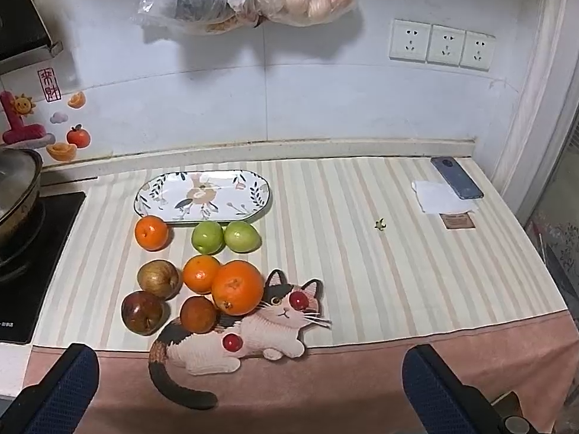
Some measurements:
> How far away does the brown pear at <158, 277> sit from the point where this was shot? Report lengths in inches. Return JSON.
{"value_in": 20.9}
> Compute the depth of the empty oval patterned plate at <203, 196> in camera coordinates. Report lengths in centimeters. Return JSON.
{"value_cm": 72.0}
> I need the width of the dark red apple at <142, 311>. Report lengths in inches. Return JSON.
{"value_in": 2.5}
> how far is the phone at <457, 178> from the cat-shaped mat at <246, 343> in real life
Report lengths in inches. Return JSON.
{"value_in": 23.6}
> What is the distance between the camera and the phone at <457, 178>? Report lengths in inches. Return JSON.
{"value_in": 28.6}
